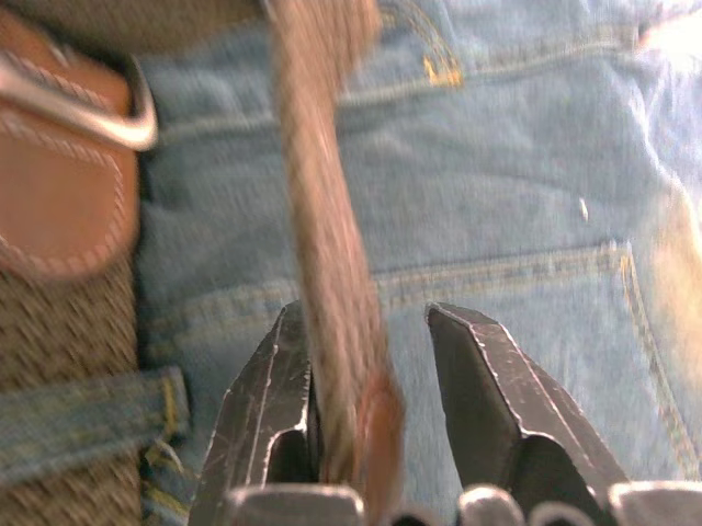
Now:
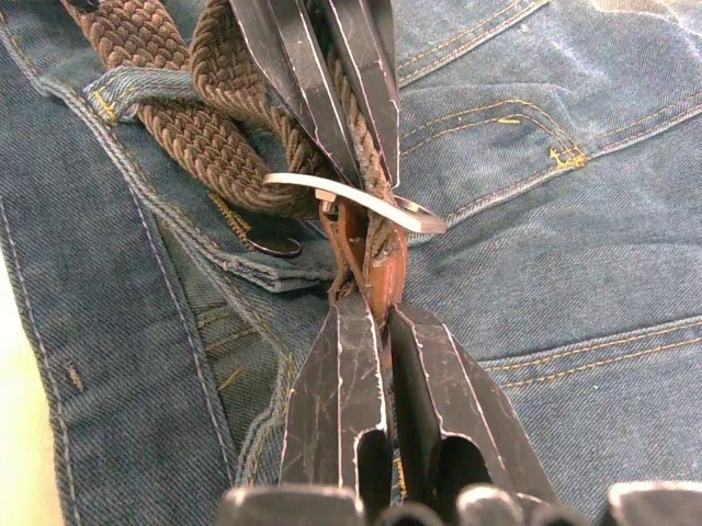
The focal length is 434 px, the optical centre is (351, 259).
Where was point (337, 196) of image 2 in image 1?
moved
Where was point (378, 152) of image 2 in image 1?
moved
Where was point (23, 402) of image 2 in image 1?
out of view
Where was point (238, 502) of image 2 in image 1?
on the gripper
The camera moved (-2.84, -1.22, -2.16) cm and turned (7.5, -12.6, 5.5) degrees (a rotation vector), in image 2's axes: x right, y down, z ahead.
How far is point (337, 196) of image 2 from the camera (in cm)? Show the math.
Same point in image 1: it moved, so can't triangulate
Depth by eye ~ 10.4 cm
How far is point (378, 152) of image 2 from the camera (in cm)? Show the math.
Same point in image 1: it moved, so can't triangulate
Depth by eye ~ 10.8 cm
